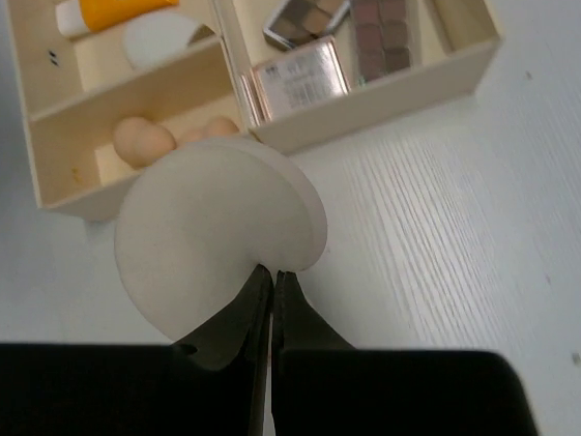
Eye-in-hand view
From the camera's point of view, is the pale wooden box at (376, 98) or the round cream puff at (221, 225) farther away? the pale wooden box
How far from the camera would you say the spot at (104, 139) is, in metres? 0.368 m
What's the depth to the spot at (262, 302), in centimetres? 10.8 cm
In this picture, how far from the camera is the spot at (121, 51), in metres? 0.387 m
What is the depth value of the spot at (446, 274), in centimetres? 29.8 cm
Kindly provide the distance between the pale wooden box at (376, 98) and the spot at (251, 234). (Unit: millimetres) 181 mm
